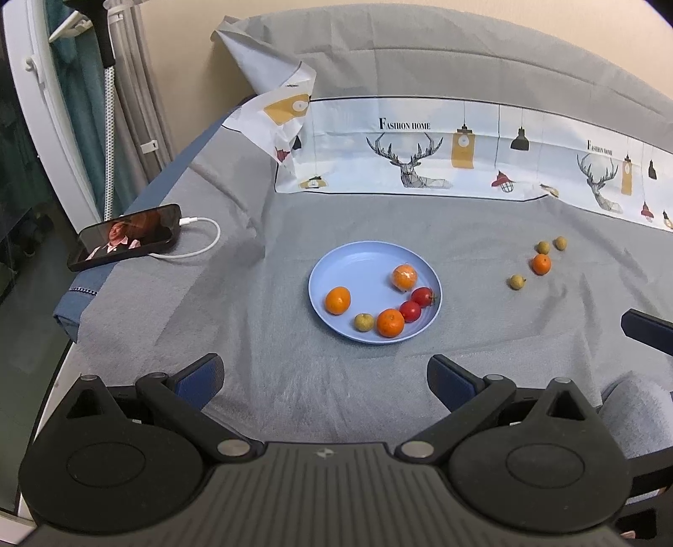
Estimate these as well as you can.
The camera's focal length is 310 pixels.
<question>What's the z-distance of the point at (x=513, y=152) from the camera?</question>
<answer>640 mm</answer>
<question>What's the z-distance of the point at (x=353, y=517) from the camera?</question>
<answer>39 mm</answer>
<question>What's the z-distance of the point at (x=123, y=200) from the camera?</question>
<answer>739 mm</answer>
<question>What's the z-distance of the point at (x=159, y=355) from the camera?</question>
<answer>252 mm</answer>
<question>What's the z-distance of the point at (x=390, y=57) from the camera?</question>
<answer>559 mm</answer>
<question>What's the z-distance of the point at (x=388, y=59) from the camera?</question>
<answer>563 mm</answer>
